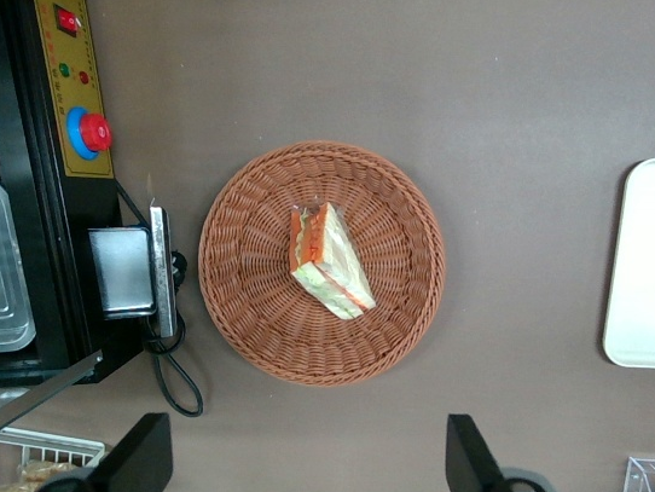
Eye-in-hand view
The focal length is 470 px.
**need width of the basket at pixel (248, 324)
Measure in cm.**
About 29.1 cm

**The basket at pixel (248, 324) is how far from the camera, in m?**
About 0.594 m

